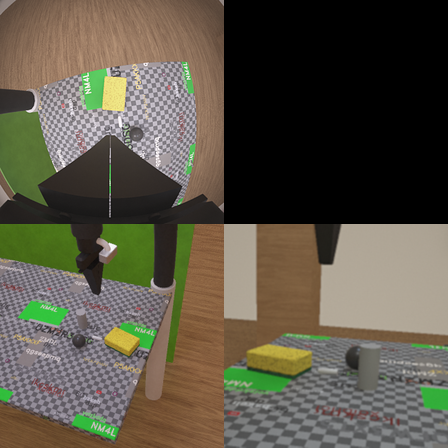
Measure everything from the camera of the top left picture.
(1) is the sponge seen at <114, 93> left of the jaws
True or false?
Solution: false
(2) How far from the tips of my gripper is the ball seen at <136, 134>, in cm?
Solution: ~15.1 cm
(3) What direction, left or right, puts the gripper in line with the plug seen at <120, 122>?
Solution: right
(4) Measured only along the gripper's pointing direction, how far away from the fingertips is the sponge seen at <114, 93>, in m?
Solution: ~0.142 m
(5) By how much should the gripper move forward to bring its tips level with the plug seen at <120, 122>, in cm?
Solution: ~16.4 cm
